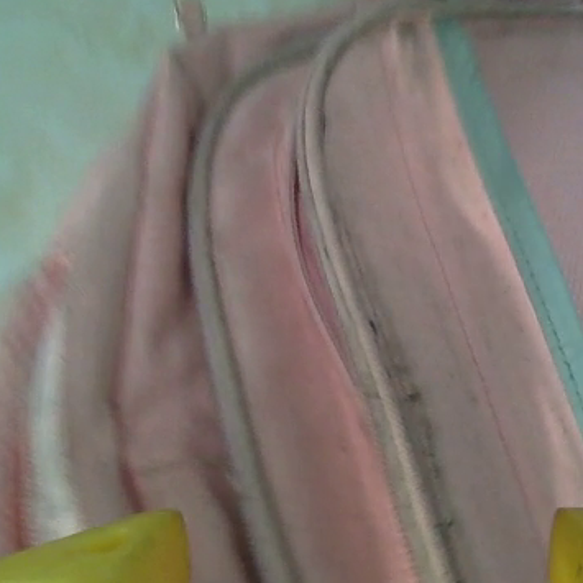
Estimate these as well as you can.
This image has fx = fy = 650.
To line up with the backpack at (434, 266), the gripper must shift right.
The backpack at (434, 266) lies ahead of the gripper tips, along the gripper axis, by 8.6 cm.
